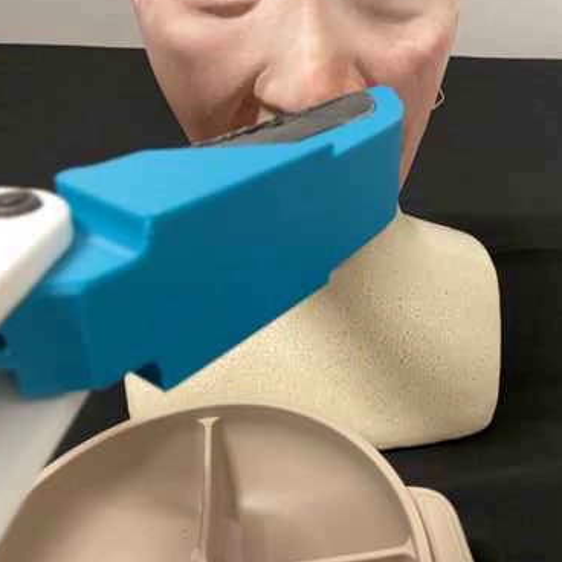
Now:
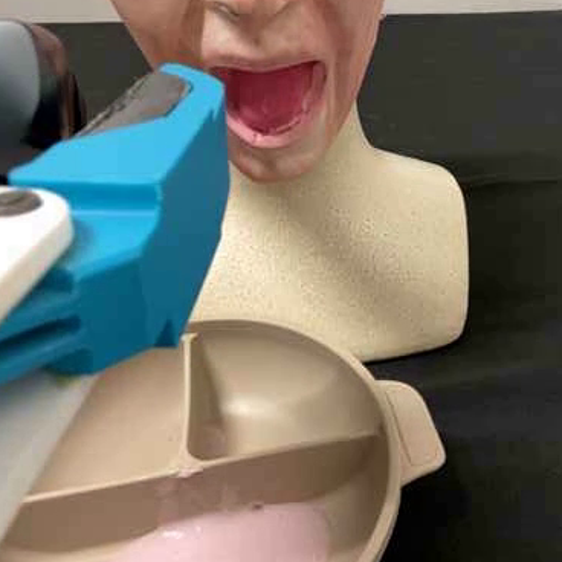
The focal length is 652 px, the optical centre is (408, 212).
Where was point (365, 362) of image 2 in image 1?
[389, 453]
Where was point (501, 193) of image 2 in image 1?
[526, 261]
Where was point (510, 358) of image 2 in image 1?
[542, 454]
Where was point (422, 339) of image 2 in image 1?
[449, 428]
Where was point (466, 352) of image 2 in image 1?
[494, 443]
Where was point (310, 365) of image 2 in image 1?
[336, 461]
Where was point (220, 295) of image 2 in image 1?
[243, 373]
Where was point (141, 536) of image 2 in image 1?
out of view
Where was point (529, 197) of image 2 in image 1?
[558, 268]
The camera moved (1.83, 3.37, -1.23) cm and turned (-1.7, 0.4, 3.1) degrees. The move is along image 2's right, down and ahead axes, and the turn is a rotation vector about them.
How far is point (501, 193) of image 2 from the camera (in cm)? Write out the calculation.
Same point in image 1: (526, 261)
Lens distortion: small
With the camera's turn undone = (526, 261) rotated by (1.7, -0.4, -3.1) degrees = (523, 235)
Parallax in y = 235 - 193 = 42 px
Pixels from centre = 235 - 212 = 23 px
Depth = (focal length * move down - pixels from centre * move ahead) / parallax = (652 * 3.37 - 23 * (-1.23)) / 42 = (2197.24 - (-28.29)) / 42 = 2225.53 / 42 = 53.0 cm
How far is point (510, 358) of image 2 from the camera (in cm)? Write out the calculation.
Same point in image 1: (542, 454)
Lens distortion: small
With the camera's turn undone = (542, 454) rotated by (1.7, -0.4, -3.1) degrees = (548, 425)
Parallax in y = 425 - 358 = 67 px
Pixels from centre = 425 - 212 = 213 px
Depth = (focal length * move down - pixels from centre * move ahead) / parallax = (652 * 3.37 - 213 * (-1.23)) / 67 = (2197.24 - (-261.99)) / 67 = 2459.23 / 67 = 36.7 cm
